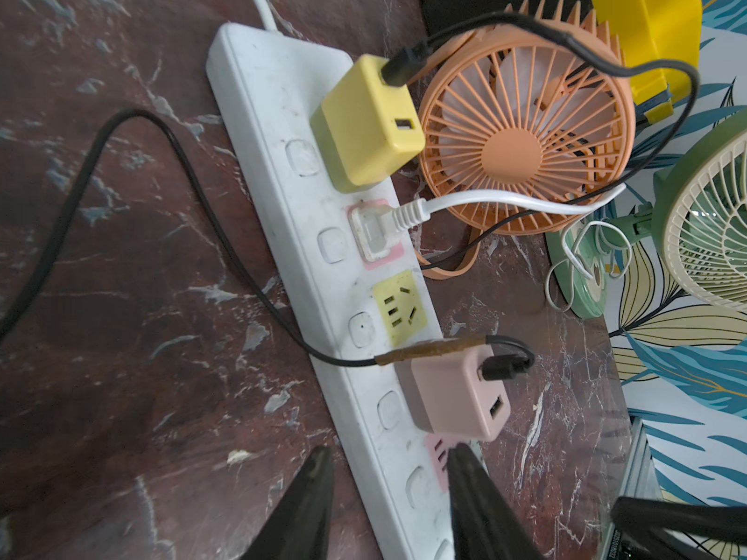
the yellow plug block at 364,121 lateral side vs the fingertips:
left
the yellow plug block at 364,121 depth value:
13.7cm
Wrist-cam up/down from the tool axis toward the yellow plug block at 364,121:
up
